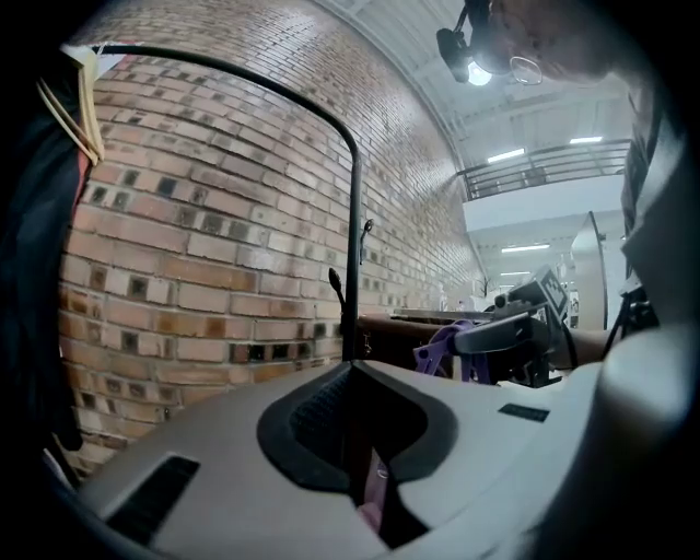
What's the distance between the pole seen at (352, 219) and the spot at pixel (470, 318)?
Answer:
56.3 centimetres
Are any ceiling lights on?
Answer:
Yes, some ceiling lights are on.
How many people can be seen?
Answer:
One person can be seen, partly in view at the right.
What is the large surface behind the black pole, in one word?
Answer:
Wall
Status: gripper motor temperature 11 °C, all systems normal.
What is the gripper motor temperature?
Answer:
The gripper motor temperature is 11 °C.
